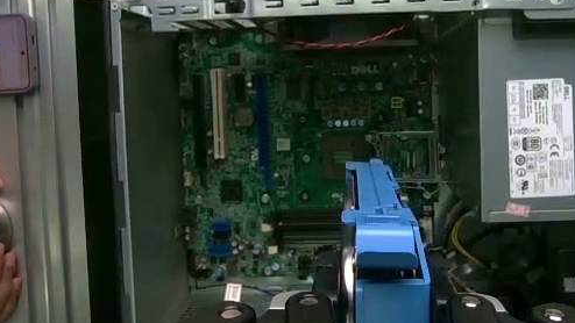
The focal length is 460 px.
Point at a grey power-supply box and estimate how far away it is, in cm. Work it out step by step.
Position in the image: (538, 133)
Edge pixels: (552, 40), (552, 220)
Size in the image = 220 - 40 = 180 px
Physical size ≈ 11.8 cm
Depth = focal length · physical size / size in the image = 460 · 11.8 / 180 = 30.2 cm
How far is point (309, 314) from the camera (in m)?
0.106
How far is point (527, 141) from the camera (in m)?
0.299
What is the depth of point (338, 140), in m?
0.441
